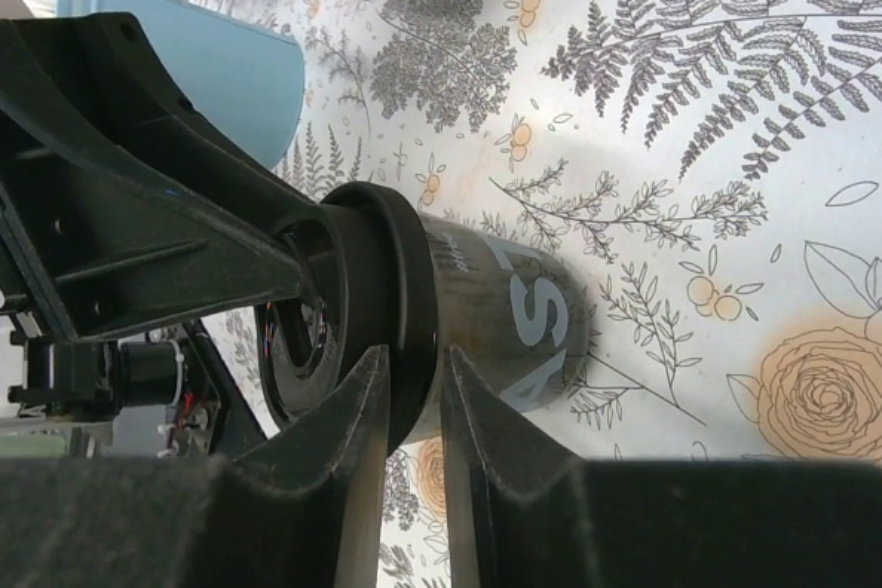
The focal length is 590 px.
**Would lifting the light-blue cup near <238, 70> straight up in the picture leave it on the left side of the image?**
yes

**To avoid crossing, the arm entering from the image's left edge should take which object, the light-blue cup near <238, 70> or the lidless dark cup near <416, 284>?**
the light-blue cup

